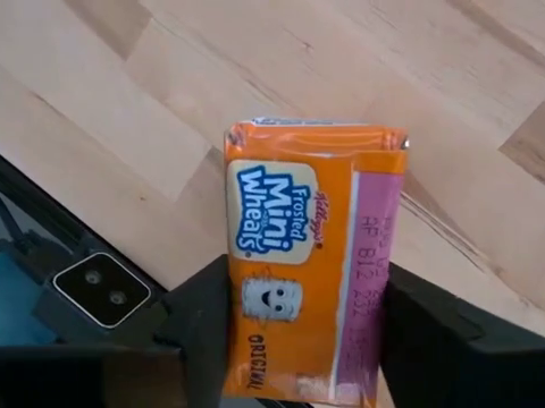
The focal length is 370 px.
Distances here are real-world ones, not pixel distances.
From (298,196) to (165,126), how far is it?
0.16 metres

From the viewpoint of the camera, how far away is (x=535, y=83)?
176mm

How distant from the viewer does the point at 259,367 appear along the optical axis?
92 mm

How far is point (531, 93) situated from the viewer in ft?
0.58

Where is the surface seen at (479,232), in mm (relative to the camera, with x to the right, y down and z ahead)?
(109, 15, 194)

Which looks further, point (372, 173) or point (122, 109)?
point (122, 109)

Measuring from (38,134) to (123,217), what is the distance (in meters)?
0.08

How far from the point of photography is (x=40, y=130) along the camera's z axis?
232mm

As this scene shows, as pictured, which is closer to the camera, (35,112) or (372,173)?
(372,173)

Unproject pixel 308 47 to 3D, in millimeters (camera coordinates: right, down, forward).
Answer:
(19, -82, 192)

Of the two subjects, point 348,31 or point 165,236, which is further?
point 165,236

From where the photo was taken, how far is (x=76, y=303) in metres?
0.19

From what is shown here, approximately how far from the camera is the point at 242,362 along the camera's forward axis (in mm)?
92

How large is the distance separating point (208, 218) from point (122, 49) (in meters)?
0.11

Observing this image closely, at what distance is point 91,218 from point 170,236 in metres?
0.06

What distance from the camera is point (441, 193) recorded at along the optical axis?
0.637 ft

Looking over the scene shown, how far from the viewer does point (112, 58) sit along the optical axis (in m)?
0.21

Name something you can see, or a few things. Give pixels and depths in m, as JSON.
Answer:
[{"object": "orange cereal box", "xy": [307, 261], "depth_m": 0.085}]
